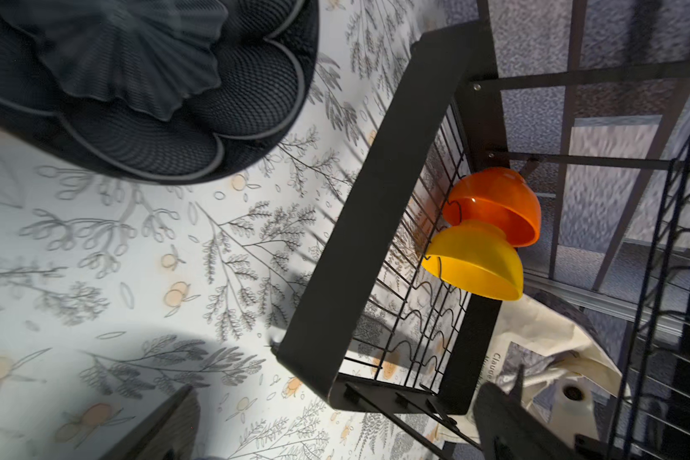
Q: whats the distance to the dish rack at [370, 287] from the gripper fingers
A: My estimate: 78mm.
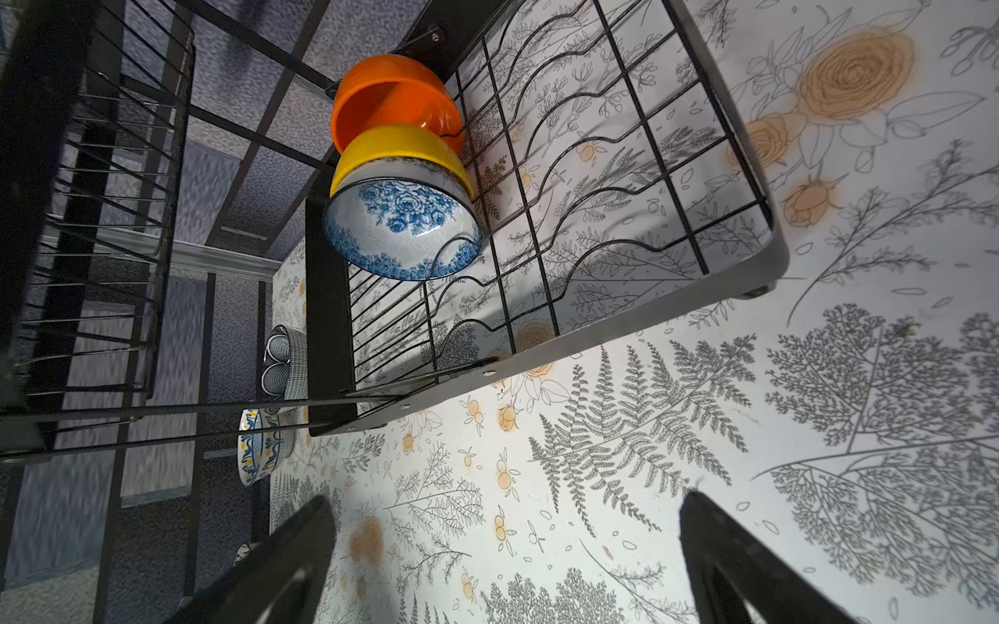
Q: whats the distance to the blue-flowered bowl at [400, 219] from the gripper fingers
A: My estimate: 276mm.
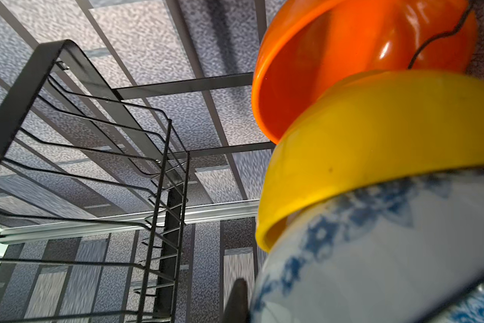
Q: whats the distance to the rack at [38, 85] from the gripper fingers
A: My estimate: 154mm.
